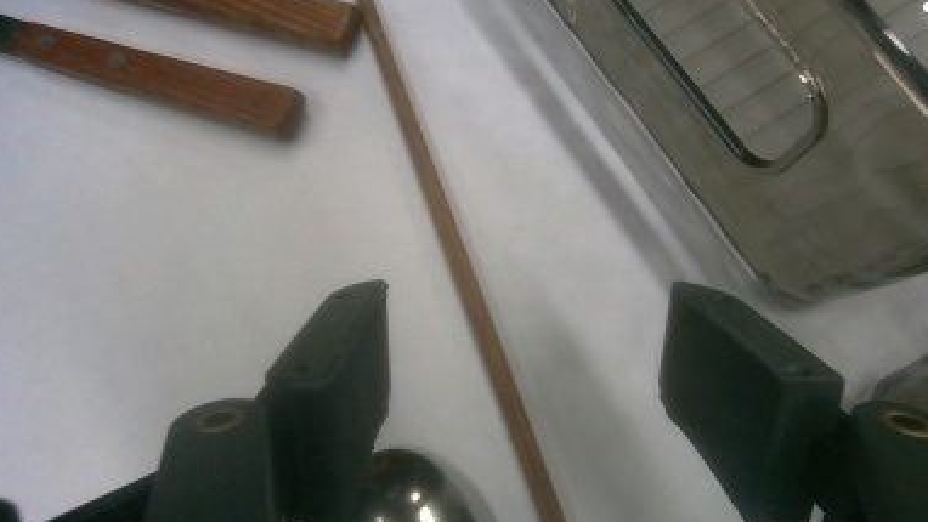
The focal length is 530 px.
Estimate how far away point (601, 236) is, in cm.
15.4
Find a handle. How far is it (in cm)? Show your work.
Pixel: (253, 105)
Edge pixels: (154, 98), (165, 56)
Size in the image = √((165 − 154)² + (98 − 56)²) = 43 px
Actual size ≈ 1.4 cm
Distance = focal length × actual size ÷ size in the image = 530 × 1.4 ÷ 43 = 17.3 cm
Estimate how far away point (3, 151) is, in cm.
17.2
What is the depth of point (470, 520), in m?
0.14
